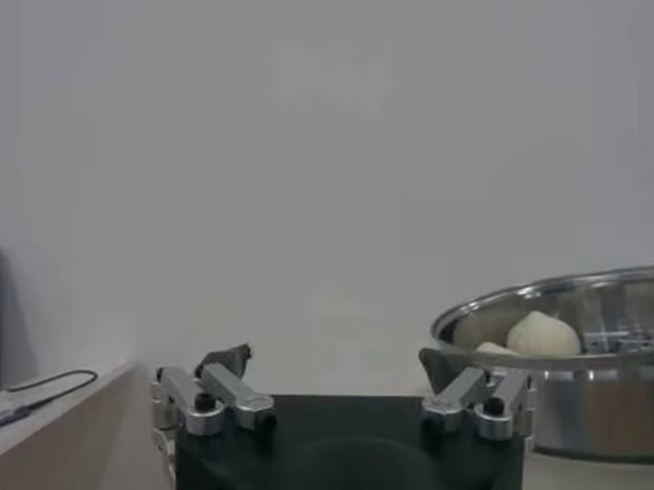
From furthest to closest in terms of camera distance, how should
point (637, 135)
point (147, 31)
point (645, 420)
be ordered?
point (147, 31), point (637, 135), point (645, 420)

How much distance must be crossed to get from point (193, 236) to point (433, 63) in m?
0.499

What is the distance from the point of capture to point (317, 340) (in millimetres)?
749

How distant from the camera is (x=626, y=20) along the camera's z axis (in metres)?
0.689

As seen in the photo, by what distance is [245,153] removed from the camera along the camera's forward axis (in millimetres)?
756

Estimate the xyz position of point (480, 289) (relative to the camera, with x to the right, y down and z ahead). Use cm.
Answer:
(25.2, 7.4, 72.4)

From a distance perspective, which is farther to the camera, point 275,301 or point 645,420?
point 275,301

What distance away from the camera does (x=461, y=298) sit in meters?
0.728

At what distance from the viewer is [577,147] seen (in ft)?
2.304

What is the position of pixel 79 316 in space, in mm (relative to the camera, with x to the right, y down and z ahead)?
(-450, 129, 783)

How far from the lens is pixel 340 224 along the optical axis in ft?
2.436

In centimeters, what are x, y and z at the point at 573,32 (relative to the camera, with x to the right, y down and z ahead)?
(39.1, -33.7, 69.8)

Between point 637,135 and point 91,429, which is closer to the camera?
point 637,135

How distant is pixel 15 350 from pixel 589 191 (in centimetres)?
103.5

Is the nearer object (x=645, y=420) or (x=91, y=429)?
(x=645, y=420)

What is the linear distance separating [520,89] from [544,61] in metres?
0.057

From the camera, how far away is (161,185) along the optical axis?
770 millimetres

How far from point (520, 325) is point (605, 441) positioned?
0.225m

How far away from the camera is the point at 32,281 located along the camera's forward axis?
0.790m

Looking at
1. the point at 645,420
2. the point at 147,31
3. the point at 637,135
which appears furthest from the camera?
the point at 147,31

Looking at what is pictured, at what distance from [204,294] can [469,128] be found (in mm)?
529

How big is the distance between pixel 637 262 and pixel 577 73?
0.315 metres

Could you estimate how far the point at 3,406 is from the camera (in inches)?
22.63
